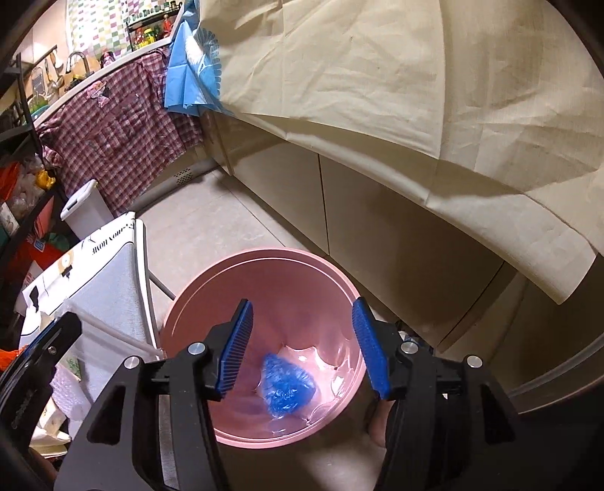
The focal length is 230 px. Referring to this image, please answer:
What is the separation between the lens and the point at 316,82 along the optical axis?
183 mm

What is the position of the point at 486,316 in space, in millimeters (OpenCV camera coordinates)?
(228, 87, 210)

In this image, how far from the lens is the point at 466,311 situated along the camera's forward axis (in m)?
0.234

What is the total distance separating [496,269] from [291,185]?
1.367 ft

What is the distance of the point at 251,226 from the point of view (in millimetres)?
810

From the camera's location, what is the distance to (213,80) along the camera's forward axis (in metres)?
0.354

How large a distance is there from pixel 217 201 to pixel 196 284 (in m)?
0.755

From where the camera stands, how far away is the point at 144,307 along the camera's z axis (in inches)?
9.07

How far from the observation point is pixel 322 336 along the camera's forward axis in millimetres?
398

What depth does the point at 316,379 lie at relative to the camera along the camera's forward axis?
402mm

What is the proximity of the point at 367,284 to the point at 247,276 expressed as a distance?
0.233 meters

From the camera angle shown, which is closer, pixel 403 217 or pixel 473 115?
pixel 473 115

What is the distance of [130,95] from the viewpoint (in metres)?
0.683

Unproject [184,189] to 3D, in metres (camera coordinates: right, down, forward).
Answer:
(-0.645, -0.307, 1.132)

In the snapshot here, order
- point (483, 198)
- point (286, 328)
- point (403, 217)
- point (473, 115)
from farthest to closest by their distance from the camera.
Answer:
point (286, 328) → point (403, 217) → point (483, 198) → point (473, 115)

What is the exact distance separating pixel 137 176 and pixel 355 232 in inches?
44.06

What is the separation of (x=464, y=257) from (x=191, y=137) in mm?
1184

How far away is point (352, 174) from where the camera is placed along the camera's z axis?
29.9 centimetres

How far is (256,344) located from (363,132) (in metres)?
0.397

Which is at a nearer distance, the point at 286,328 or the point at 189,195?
the point at 286,328

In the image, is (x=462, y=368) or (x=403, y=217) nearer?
(x=462, y=368)

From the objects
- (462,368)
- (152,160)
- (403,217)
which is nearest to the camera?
(462,368)

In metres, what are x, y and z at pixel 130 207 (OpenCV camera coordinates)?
(-0.928, -0.211, 0.998)
